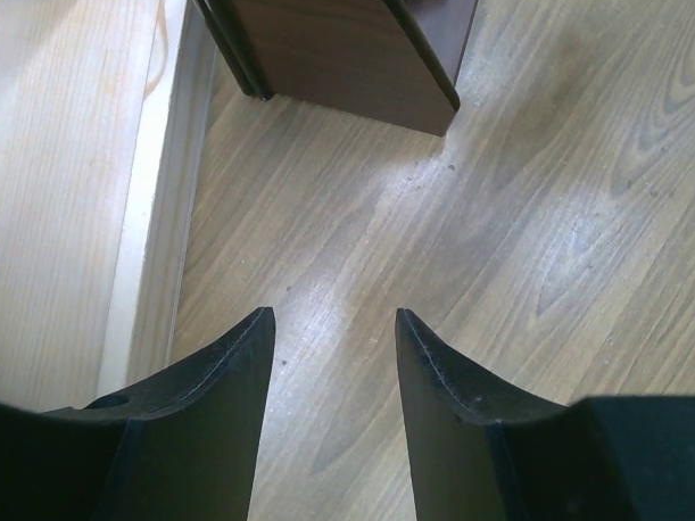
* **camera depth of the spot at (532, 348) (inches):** 11.1
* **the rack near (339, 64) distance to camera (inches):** 9.2
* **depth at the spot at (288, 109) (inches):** 11.9
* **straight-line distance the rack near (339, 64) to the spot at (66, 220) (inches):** 8.5
